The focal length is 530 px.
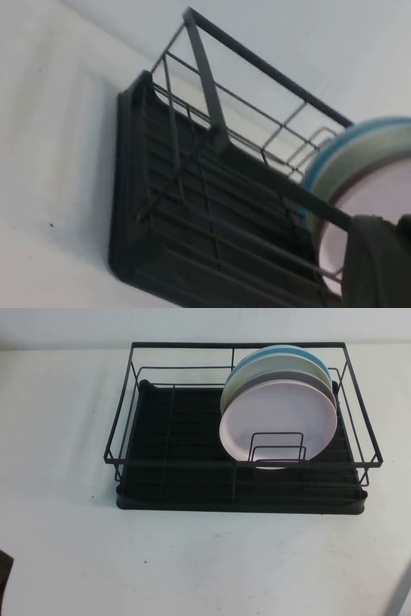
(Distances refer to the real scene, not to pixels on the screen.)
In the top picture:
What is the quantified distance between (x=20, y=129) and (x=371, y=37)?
58.3 cm

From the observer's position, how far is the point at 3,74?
1.733 ft

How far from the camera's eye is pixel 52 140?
0.488 meters

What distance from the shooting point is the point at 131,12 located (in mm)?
783

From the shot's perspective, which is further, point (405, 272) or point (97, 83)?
point (97, 83)

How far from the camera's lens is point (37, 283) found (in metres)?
0.346

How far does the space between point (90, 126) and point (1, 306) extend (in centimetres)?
26.7

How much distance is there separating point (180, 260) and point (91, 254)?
68mm

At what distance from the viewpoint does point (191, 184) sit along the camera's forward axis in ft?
1.767

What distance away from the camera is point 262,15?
80.0cm

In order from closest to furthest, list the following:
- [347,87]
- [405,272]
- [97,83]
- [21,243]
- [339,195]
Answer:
[405,272], [21,243], [339,195], [97,83], [347,87]

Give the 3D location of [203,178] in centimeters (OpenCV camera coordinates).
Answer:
(-0.2, 2.6, 56.1)

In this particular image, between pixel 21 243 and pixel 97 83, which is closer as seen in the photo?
pixel 21 243

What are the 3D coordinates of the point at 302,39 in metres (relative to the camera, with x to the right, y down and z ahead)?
(0.151, -0.179, 0.826)

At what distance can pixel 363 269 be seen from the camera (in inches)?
4.06

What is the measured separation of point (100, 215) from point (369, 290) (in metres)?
0.367

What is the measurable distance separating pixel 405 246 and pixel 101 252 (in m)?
0.335

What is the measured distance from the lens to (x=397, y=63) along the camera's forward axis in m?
0.864

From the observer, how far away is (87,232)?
415 millimetres

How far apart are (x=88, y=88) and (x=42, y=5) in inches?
7.85

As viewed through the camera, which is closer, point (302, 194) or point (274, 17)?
point (302, 194)

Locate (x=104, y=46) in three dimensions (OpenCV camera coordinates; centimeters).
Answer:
(-14.9, -15.8, 76.8)

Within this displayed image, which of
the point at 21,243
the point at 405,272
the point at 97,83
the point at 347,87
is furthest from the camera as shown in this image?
the point at 347,87
